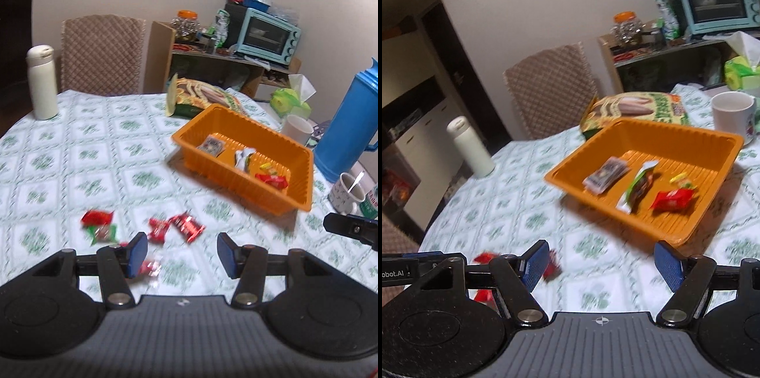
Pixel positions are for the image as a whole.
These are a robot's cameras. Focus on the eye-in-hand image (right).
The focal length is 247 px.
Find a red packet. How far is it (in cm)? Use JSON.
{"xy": [673, 201], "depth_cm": 33.7}
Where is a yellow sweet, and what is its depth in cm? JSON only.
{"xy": [681, 181], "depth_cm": 38.0}
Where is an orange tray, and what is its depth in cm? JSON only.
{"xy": [701, 143], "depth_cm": 38.1}
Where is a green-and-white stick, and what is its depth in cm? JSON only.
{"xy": [638, 186], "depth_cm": 38.3}
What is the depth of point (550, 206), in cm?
46.1
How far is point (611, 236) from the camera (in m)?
0.362
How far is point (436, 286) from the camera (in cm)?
6.6
